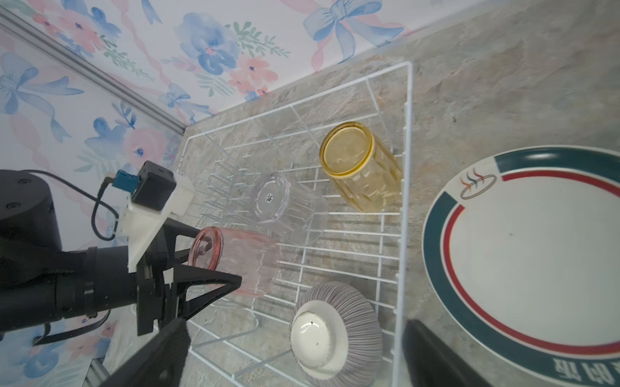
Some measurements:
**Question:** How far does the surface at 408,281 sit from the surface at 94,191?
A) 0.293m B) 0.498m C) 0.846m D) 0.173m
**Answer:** C) 0.846m

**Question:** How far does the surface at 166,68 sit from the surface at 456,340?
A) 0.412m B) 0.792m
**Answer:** B) 0.792m

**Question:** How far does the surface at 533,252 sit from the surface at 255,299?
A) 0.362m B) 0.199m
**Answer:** A) 0.362m

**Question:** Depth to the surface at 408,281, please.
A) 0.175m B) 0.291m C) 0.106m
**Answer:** B) 0.291m

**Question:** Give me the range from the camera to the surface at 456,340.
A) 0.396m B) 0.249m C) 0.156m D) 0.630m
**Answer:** B) 0.249m

